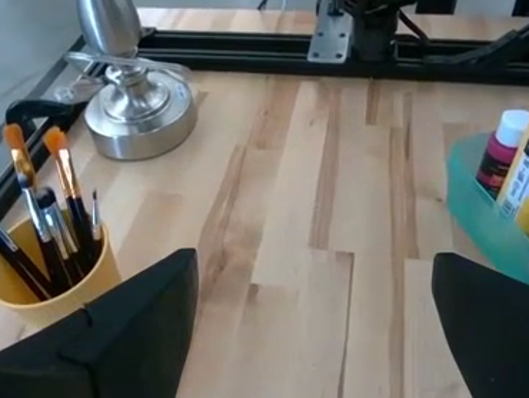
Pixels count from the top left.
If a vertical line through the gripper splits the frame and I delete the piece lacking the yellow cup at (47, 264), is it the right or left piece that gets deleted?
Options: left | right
right
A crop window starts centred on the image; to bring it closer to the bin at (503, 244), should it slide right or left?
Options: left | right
right
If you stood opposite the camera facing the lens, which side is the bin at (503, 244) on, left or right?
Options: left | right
left
